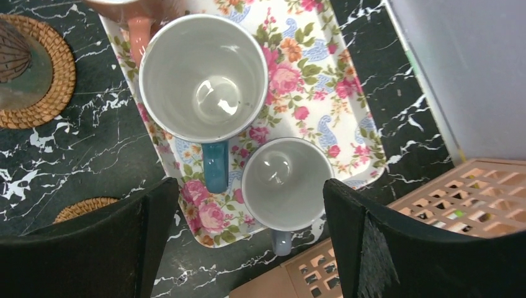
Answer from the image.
Operator: Where is the floral tray near (x=314, y=111) relative to the reddish handle in the image, left or right?
Robot: Right
Operator: Compared with the floral tray near (x=314, y=111), is the reddish handle farther from the camera or closer to it?
Robot: Closer
Operator: in the photo, does the floral tray near (x=314, y=111) have to go down or up to get to the small cup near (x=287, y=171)?
Robot: Down
Operator: The small cup is where the reddish handle has to end up. Which way does it move, left or right?
Robot: Right
Operator: Looking at the picture, is the small cup down or up from the reddish handle? Just say which.
Robot: Down
Operator: Is the reddish handle a place that the small cup reaches by moving closer to the camera or farther from the camera?
Robot: Closer
